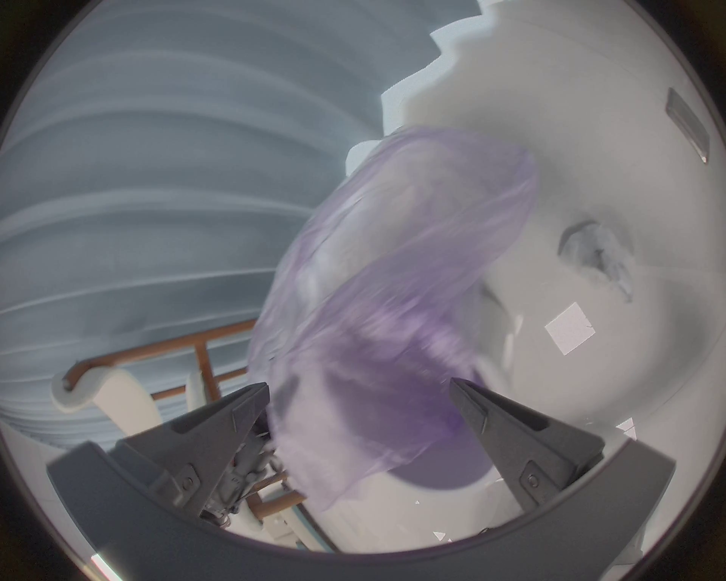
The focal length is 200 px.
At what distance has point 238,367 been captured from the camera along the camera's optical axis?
2.302 feet

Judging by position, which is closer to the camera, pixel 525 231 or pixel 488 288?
pixel 525 231

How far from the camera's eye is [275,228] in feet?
1.57

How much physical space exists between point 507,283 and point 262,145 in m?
0.50

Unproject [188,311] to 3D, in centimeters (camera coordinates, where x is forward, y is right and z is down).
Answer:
(43.6, -49.3, 5.6)

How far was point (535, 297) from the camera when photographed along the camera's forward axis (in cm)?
23.7

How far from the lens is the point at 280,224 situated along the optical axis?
1.601 feet

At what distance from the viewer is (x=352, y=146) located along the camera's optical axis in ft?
1.32

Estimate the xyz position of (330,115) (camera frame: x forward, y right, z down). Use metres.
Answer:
(0.275, -0.057, -0.317)

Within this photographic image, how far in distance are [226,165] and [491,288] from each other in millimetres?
502

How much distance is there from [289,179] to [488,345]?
49.1 centimetres

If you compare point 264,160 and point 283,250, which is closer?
point 264,160

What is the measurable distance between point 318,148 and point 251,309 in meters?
0.50

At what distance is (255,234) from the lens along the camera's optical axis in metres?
0.44

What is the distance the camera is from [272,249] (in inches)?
18.99

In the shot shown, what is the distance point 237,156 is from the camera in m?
0.27

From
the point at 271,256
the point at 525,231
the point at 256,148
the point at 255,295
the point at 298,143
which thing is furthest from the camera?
the point at 255,295

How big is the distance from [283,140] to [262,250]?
0.27 m

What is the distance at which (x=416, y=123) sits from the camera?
12.78 inches

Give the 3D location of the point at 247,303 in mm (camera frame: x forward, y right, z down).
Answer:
(563, -362, 38)

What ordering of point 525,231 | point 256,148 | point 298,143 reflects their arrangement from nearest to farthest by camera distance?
point 525,231
point 256,148
point 298,143

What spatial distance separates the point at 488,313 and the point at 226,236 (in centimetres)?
56.6

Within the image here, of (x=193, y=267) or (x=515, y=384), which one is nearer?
(x=515, y=384)
